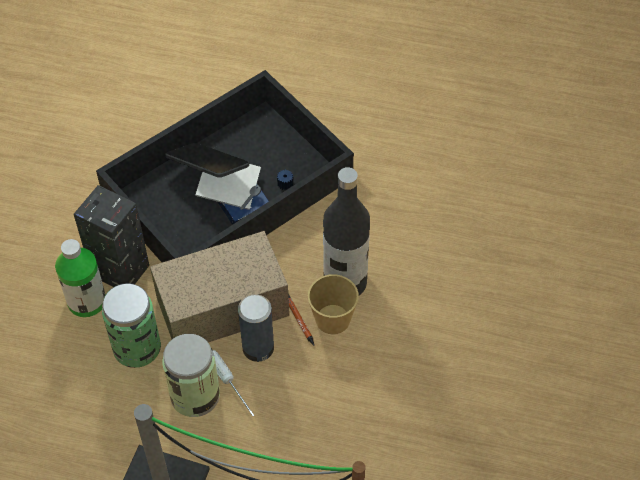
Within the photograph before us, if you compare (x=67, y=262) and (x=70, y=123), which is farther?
(x=70, y=123)

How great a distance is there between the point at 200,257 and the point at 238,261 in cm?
6.4

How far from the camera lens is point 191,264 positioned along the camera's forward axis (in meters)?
2.019

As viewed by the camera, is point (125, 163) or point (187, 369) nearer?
point (187, 369)

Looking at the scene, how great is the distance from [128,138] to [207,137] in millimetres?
150

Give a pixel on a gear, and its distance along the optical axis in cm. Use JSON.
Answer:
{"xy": [285, 179], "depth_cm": 221.2}

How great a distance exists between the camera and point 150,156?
222.3cm

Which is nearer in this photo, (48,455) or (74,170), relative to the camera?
(48,455)

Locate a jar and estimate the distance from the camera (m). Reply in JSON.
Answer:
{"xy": [131, 325], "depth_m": 1.912}

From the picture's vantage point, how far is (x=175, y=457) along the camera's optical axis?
1914 mm

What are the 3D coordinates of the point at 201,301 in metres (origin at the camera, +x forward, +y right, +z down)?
(1.978, -0.192, 0.100)

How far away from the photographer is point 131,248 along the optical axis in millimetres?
2041

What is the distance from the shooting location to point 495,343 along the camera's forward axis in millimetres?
2045

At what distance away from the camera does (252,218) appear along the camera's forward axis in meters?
2.102

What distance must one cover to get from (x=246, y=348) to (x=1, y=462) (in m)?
0.427

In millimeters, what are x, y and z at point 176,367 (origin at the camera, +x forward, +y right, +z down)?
(1863, -220, 195)

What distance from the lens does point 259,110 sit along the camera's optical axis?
7.664 ft

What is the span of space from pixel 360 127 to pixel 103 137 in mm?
487

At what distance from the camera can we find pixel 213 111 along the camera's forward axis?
2.259 meters
